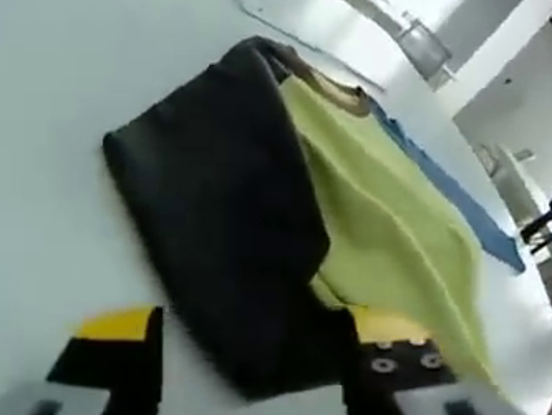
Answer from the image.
[INFO] distant one of the surface at (498,321), the surface at (78,286): the surface at (498,321)
[INFO] the surface at (370,120) depth beyond the surface at (70,20): 0.214 metres
[INFO] nearer of the surface at (116,145) and the surface at (193,372): the surface at (193,372)
[INFO] 3D distance between the surface at (116,145) and the surface at (78,286): 0.074 metres
[INFO] 3D dist the surface at (370,120) to the surface at (164,307): 0.340 metres
[INFO] Distance (the surface at (498,321), the surface at (193,372)): 0.372 metres
[INFO] depth to the surface at (164,307): 0.133 metres
